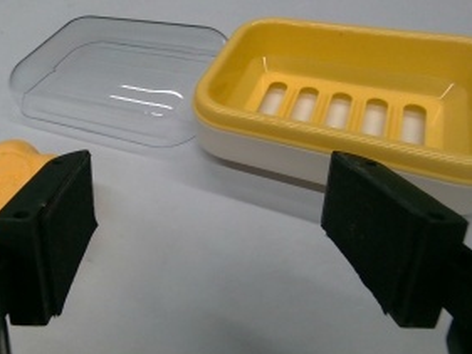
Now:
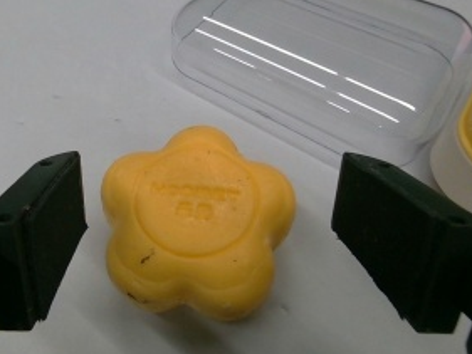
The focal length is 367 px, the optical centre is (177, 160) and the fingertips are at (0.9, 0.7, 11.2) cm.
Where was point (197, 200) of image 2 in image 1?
out of view
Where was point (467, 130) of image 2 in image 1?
[195, 101]
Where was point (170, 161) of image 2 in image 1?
out of view
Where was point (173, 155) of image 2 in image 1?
out of view
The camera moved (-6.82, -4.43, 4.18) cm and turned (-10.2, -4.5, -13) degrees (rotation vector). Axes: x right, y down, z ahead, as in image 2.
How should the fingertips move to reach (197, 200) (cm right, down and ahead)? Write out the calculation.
Match in image 1: out of view, so can't triangulate
Depth by eye ≈ 11.0 cm
Right of the camera = (x − centre x) × depth ÷ focal length = (197 − 177) × 11.0 ÷ 367 = 0.6 cm
Down from the camera = (y − centre y) × depth ÷ focal length = (200 − 160) × 11.0 ÷ 367 = 1.2 cm
Offset = (right, down, depth) − fingertips = (0.6, 1.2, 11.0) − (0.9, 0.7, 11.2) = (-0.3, 0.5, -0.2) cm
Between the fingers? yes
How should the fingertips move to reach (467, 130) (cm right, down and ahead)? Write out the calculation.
Match in image 1: (195, 101)
Lens distortion: small
Corrected for the turn = (195, 101) rotated by (10.2, 4.5, 13) degrees = (247, 40)
Disparity in x = 247 − 467 = -220 px
Pixels from centre = 247 − 177 = 70 px
Depth = (focal length × move right − pixels from centre × move ahead) ÷ disparity = (367 × (-6.82) − 70 × 4.18) ÷ (-220) = (-2502.94 − 292.6) ÷ (-220) = -2795.54 ÷ (-220) = 12.7 cm
Right of the camera ≈ 10.2 cm
Down from the camera ≈ -1.1 cm
Offset = (right, down, depth) − fingertips = (10.2, -1.1, 12.7) − (0.9, 0.7, 11.2) = (9.3, -1.8, 1.5) cm
Between the fingers? no
